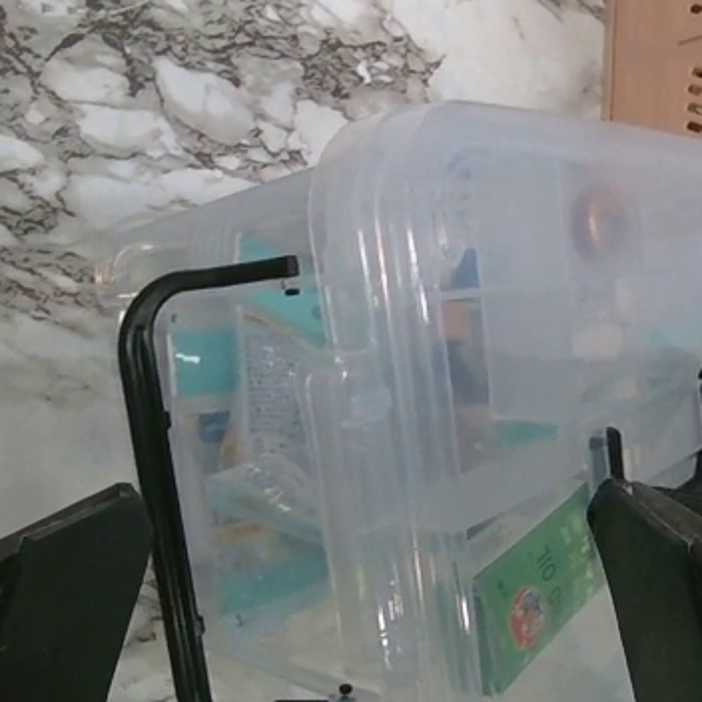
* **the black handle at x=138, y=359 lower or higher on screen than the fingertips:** higher
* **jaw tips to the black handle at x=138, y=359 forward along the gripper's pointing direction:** 3 cm
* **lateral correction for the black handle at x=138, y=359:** left 5 cm
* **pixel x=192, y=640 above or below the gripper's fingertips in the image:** below
